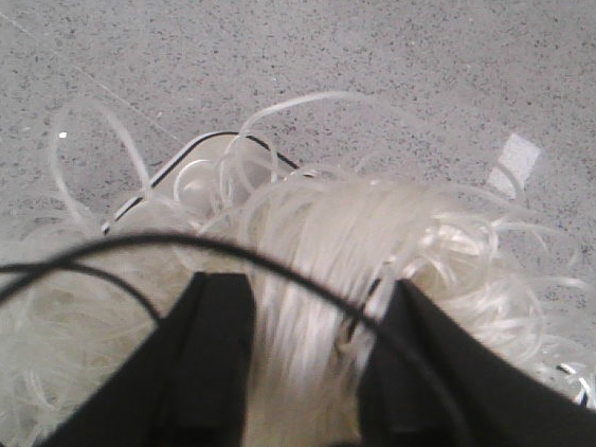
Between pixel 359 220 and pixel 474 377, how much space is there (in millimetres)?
50

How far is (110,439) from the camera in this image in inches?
2.65

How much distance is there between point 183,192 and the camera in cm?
21.3

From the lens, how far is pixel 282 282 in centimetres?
11.1

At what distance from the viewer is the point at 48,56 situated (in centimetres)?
26.2

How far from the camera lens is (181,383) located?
8.0 cm

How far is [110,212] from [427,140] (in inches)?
6.63

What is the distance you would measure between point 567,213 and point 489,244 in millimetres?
178

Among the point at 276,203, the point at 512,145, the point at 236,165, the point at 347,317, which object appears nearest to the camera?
the point at 347,317

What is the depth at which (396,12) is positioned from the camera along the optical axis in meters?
0.325

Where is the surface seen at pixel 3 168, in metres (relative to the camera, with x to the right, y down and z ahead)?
(-0.130, -0.024, 0.233)

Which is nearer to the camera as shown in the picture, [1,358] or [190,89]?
[1,358]

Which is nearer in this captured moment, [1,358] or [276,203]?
[276,203]

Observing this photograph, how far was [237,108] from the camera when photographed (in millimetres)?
270

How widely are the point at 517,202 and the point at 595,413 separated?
8.90 inches

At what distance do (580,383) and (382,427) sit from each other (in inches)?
7.47

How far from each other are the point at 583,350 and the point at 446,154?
4.56 inches

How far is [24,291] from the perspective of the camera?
0.559 ft

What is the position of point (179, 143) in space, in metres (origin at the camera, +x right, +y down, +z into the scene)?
(-0.058, -0.039, 0.255)

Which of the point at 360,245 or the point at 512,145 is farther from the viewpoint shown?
the point at 512,145

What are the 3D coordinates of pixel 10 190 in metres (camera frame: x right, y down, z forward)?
(-0.125, -0.015, 0.229)

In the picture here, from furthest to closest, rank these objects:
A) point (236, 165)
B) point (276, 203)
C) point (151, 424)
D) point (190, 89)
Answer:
point (190, 89), point (236, 165), point (276, 203), point (151, 424)

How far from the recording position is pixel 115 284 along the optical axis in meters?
0.163
